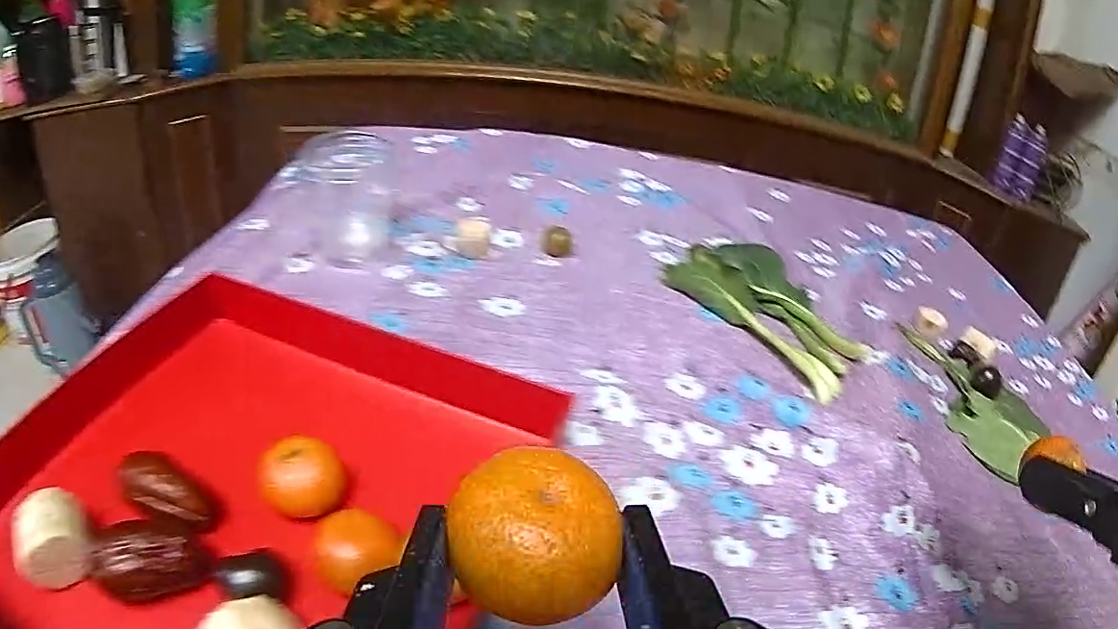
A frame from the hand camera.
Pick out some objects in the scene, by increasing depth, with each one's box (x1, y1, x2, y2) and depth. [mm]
1. beige cylindrical piece: [12, 488, 92, 590]; 167 mm
2. dark brown olive: [90, 519, 209, 604]; 180 mm
3. dark brown olive: [211, 548, 289, 601]; 195 mm
4. dark brown olive: [117, 451, 218, 531]; 207 mm
5. dark brown olive: [970, 365, 1003, 400]; 365 mm
6. green leafy vegetable: [661, 246, 840, 404]; 418 mm
7. beige cylindrical piece: [915, 307, 948, 341]; 435 mm
8. beige cylindrical piece: [455, 218, 492, 259]; 440 mm
9. clear glass jar: [301, 131, 393, 266]; 586 mm

